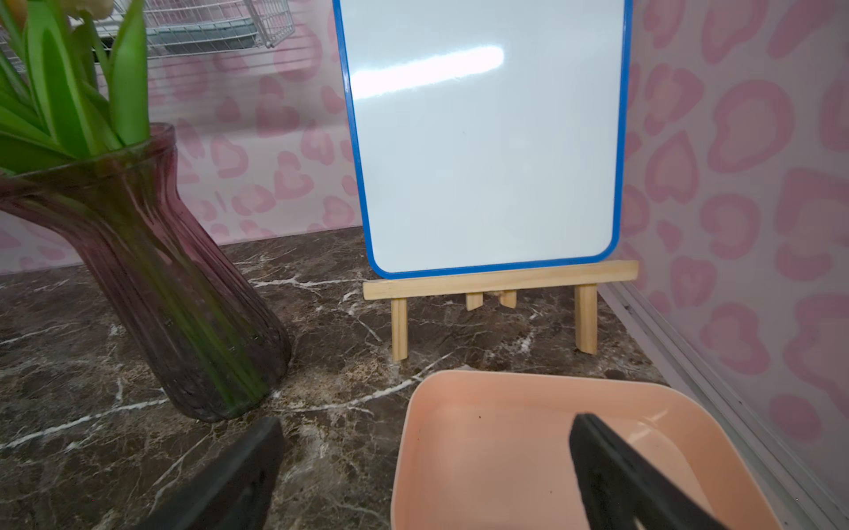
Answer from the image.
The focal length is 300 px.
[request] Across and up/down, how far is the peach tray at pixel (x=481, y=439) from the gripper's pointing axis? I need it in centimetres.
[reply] 4.6 right, 13.1 down
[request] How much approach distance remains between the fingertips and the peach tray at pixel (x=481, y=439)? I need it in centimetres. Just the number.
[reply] 9.0
